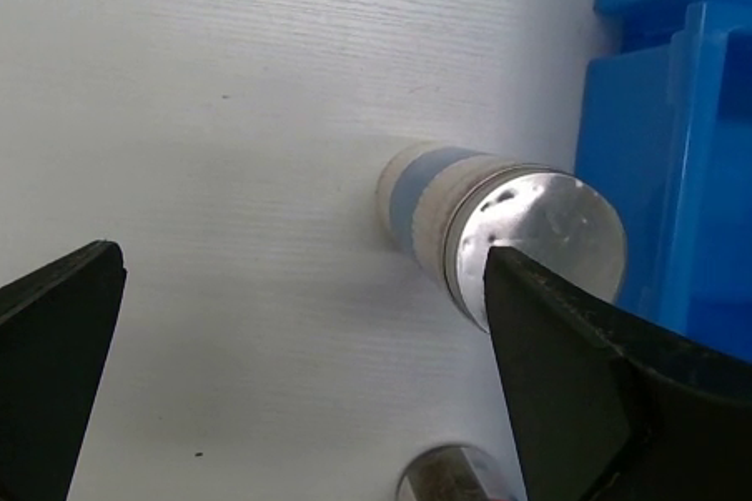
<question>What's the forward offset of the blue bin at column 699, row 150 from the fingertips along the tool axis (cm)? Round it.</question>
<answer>approximately 8 cm</answer>
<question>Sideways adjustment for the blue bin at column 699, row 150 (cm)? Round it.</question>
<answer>15 cm to the right</answer>
